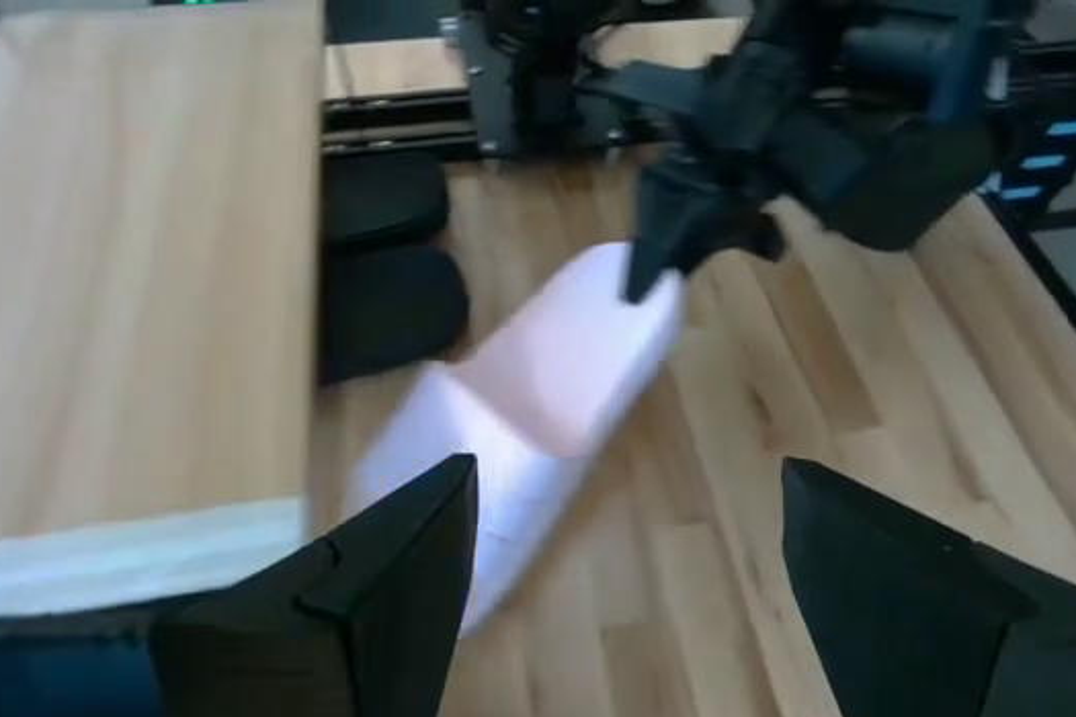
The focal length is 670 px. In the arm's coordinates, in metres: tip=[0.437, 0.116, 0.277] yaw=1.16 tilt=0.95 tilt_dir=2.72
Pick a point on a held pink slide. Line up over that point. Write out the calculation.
Held pink slide: at (558, 390)
Spot straight below the gripper: (606, 665)
Error right in the image ≈ -0.021 m
Error up in the image ≈ 0.150 m
Image right, in the arm's axes = (cos(yaw), sin(yaw)) = (cos(1.16), sin(1.16)) = (0.399, 0.917)
Image up, in the arm's axes = (-sin(yaw), cos(yaw)) = (-0.917, 0.399)
Move = error right × image right + error up × image up = -0.021 × (0.399, 0.917) + 0.150 × (-0.917, 0.399) = (-0.146, 0.041) m
New position = tip + move = (0.437, 0.116) + (-0.146, 0.041) = (0.291, 0.157) m
Length of the move = √((-0.146)² + 0.041²) = 0.152 m
Lined up before moving (within 0.02 m)? 0.152 ≥ 0.02, so no
